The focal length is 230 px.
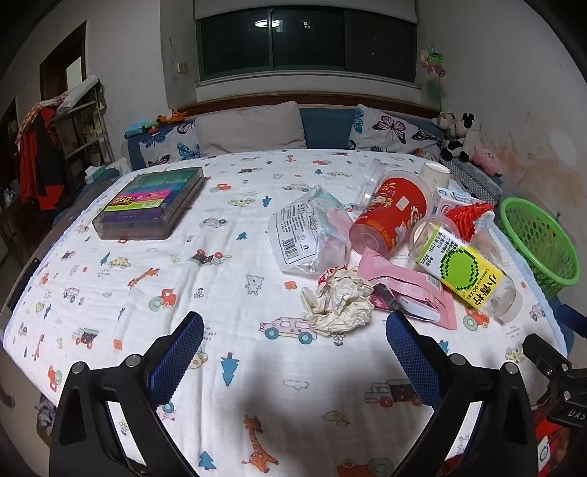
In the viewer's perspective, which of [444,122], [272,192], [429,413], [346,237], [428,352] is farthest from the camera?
[444,122]

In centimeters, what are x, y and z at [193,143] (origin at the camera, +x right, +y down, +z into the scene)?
(-57.4, -60.9, 111.3)

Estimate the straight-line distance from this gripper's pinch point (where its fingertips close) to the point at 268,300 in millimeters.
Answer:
109

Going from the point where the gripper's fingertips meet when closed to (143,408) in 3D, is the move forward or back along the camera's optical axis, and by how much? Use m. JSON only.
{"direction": "back", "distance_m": 0.090}

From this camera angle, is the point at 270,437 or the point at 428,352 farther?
the point at 270,437

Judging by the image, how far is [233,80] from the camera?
4.999 ft

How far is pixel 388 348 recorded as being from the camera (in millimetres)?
186

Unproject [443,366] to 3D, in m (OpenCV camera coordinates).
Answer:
(0.054, 0.042, 0.060)

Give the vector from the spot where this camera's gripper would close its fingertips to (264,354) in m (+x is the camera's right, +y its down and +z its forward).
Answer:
(-0.025, 0.061, 0.058)

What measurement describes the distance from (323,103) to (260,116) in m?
0.586

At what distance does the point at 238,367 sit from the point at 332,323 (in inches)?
3.68

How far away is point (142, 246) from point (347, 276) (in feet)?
1.053

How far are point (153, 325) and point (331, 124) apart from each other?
1290 millimetres

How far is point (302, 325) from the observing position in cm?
21.1

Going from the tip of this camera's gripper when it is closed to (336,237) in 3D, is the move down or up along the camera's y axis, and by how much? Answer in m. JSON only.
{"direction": "up", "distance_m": 0.047}

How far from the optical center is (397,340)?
0.093 metres

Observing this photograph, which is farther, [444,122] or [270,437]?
[444,122]

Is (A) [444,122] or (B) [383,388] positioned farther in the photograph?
(A) [444,122]

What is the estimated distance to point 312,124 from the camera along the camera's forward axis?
3.772 feet

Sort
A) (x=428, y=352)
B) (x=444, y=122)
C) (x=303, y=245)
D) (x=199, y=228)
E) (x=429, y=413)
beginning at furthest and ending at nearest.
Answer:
1. (x=444, y=122)
2. (x=199, y=228)
3. (x=303, y=245)
4. (x=429, y=413)
5. (x=428, y=352)

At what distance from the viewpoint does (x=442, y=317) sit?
19.1 cm

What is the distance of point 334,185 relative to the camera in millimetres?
426

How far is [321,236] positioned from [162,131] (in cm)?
142.2

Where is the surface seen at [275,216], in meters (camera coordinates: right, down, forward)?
(-0.023, -0.044, 0.304)

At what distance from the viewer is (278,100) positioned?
134.0 cm

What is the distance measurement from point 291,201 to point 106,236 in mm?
366

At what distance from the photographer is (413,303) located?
195 mm
